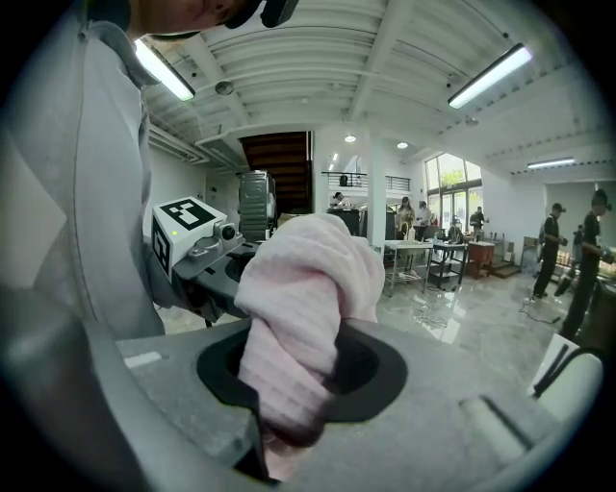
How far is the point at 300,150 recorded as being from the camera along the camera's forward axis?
102.85 inches

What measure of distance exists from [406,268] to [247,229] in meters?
2.844

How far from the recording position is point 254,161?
2.805 metres

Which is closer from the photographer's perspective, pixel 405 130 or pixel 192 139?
pixel 405 130

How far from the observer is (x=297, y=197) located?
383.3cm

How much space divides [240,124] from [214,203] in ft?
7.931

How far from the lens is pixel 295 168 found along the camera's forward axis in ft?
9.898

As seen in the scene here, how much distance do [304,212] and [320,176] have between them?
0.953m

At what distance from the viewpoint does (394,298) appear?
1.872m

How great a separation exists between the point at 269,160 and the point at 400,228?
292.4 centimetres

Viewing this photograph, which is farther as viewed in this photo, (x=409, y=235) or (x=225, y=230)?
(x=409, y=235)

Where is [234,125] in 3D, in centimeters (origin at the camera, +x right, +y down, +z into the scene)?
(-125.2, -209.6, 201.0)

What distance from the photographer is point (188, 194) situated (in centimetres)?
266.0

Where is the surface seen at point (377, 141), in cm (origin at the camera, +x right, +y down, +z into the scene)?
(114.5, -160.6, 188.1)

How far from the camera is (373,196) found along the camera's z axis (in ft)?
6.519

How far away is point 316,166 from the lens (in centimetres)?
227.6

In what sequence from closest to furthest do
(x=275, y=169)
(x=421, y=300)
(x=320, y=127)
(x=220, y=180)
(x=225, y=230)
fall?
(x=225, y=230) < (x=421, y=300) < (x=320, y=127) < (x=275, y=169) < (x=220, y=180)
